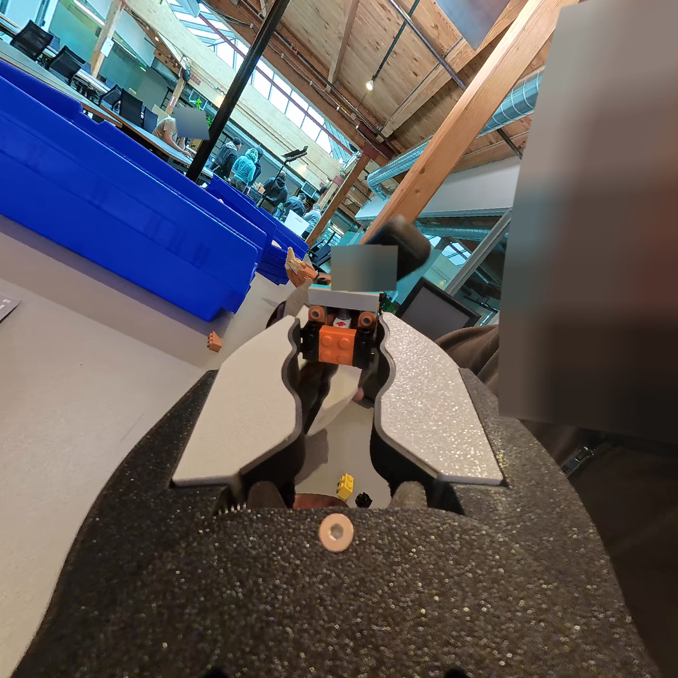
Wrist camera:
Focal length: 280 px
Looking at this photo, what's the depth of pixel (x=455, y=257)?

187.3 inches

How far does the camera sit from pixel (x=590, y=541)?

2.1 inches

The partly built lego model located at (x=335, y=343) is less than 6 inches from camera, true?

Yes

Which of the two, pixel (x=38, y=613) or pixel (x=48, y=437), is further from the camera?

Pixel (x=48, y=437)

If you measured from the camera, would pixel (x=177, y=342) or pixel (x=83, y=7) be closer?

Pixel (x=177, y=342)

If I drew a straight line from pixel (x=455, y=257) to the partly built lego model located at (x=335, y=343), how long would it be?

204.9 inches

